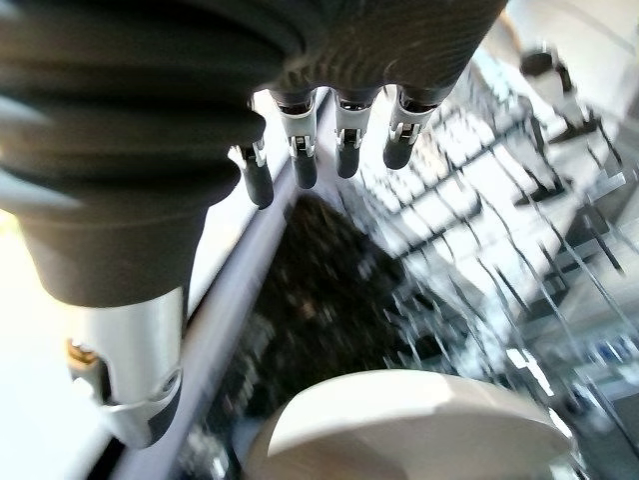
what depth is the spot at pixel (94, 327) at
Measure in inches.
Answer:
Approximately 2.7 inches.
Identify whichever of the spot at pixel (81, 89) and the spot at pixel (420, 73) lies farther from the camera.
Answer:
The spot at pixel (420, 73) is the more distant one.
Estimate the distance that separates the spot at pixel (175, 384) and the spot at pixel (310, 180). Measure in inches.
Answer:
Roughly 5.3 inches in a straight line.
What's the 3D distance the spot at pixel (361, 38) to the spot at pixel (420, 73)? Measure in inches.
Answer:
My estimate is 0.9 inches.
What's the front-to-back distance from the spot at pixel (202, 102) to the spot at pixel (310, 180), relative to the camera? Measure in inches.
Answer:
Just about 5.5 inches.
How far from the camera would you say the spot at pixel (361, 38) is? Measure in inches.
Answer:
I'd estimate 2.6 inches.
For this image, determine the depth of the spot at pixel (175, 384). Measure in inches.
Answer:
The camera is 3.7 inches from the spot at pixel (175, 384).
